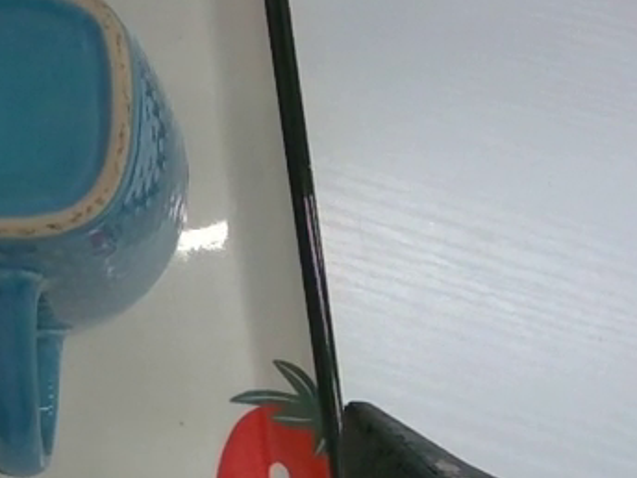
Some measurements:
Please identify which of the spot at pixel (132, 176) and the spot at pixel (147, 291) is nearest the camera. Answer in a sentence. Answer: When the spot at pixel (132, 176) and the spot at pixel (147, 291) are compared by distance to the camera, the closer is the spot at pixel (132, 176).
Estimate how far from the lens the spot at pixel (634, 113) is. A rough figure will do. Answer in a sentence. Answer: From where the picture was taken, the spot at pixel (634, 113) is about 291 millimeters away.
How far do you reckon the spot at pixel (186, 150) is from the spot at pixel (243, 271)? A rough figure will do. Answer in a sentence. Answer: The distance separating the spot at pixel (186, 150) and the spot at pixel (243, 271) is roughly 41 millimeters.
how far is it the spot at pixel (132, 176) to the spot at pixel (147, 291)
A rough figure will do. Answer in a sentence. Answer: The vector from the spot at pixel (132, 176) to the spot at pixel (147, 291) has a length of 93 millimeters.
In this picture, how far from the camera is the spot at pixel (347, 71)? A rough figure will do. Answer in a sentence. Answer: The spot at pixel (347, 71) has a depth from the camera of 269 millimeters.
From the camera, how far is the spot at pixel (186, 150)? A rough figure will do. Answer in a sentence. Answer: The spot at pixel (186, 150) appears at a camera distance of 248 millimeters.
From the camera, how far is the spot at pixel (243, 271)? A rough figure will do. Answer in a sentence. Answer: The depth of the spot at pixel (243, 271) is 252 millimeters.
